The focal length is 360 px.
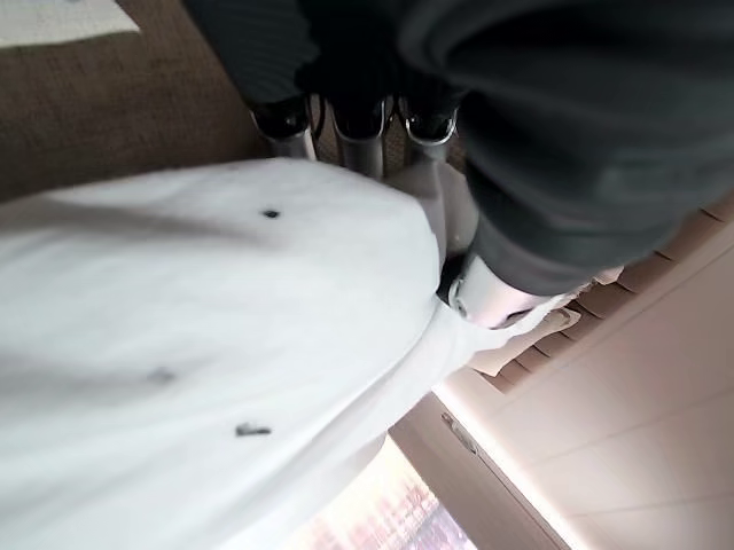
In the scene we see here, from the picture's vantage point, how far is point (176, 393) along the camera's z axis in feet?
0.333

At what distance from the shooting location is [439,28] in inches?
2.53

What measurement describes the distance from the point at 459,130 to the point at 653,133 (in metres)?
0.040

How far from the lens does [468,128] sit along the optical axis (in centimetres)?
8.3

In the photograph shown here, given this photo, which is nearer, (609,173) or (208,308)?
(609,173)

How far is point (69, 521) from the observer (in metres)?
0.094

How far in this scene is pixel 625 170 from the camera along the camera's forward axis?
6.8 cm

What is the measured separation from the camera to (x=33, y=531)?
89mm

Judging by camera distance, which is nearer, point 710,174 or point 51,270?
point 710,174

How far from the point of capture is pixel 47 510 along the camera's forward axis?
9.1 centimetres

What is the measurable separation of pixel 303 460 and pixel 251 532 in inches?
2.07

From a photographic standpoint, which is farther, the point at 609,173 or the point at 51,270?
the point at 51,270

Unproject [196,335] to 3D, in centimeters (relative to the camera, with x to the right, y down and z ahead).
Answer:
(-5.2, 1.2, 10.5)

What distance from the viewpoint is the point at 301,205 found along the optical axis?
0.395ft

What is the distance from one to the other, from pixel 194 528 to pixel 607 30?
0.510 feet

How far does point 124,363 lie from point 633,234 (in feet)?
0.447

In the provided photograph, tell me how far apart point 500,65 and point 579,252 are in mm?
53

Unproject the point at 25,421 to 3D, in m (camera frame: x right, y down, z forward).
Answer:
(-0.086, 0.031, 0.087)

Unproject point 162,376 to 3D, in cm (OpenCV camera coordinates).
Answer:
(-6.0, 2.3, 10.1)

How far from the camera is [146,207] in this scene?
0.357 ft

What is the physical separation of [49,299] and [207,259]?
0.131 feet
